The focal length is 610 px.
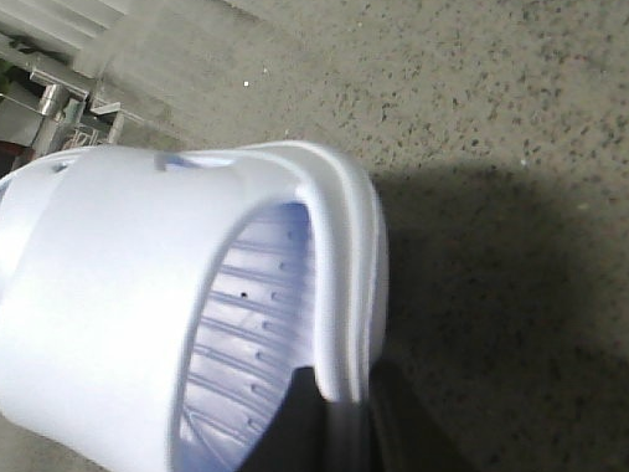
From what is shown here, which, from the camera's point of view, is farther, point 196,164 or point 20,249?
point 20,249

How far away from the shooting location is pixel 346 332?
10.6 cm

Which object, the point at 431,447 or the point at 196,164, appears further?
the point at 196,164

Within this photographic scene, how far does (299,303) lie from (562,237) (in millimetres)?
76

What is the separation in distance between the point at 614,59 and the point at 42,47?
63.04 inches

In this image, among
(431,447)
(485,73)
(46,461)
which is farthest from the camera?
(46,461)

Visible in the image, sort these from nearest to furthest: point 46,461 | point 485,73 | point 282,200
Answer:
point 282,200, point 485,73, point 46,461

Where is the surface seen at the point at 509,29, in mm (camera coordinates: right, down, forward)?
(71, -75, 219)

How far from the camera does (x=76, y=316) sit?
0.144 metres

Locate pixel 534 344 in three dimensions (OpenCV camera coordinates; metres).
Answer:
(0.060, 0.029, 0.162)

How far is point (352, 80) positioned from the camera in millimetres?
304

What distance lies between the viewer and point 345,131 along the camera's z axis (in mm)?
292

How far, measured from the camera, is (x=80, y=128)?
1.056 m

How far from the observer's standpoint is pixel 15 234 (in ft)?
0.800

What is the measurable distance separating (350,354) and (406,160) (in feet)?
0.490

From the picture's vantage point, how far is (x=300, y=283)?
0.152 metres

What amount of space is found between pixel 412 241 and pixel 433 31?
0.324 feet

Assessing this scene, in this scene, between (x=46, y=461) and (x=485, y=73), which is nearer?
(x=485, y=73)

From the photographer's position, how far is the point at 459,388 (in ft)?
0.582

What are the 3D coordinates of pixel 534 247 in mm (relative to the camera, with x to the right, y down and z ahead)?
(64, 3, 174)

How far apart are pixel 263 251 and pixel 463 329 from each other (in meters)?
0.070

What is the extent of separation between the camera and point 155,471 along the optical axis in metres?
0.129

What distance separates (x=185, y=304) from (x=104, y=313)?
0.079 ft
